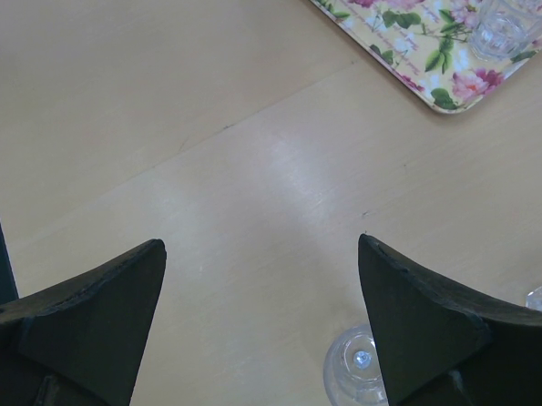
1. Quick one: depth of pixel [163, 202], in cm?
Roughly 35.0 cm
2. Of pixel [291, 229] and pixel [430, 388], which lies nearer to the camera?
Pixel [430, 388]
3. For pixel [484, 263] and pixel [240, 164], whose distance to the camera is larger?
Pixel [240, 164]
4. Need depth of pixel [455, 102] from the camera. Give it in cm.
Roughly 32.5 cm
